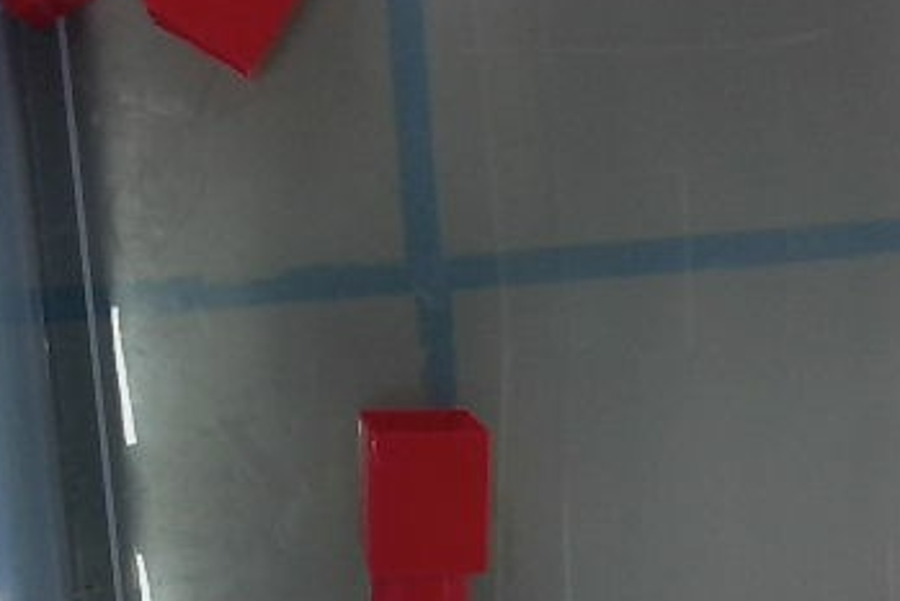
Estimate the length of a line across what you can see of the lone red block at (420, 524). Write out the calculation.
True size ≈ 3.2 cm
Edge pixels: (364, 524), (491, 524)
Size in the image = 491 − 364 = 127 px
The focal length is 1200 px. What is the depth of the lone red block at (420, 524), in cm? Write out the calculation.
Depth = focal length × true size / size in the image = 1200 × 3.2 / 127 = 30.2 cm
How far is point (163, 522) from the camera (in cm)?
33.7
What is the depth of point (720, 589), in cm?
34.5
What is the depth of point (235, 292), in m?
0.329
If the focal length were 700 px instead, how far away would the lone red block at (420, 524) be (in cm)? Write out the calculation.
Depth = focal length × true size / size in the image = 700 × 3.2 / 127 = 17.6 cm
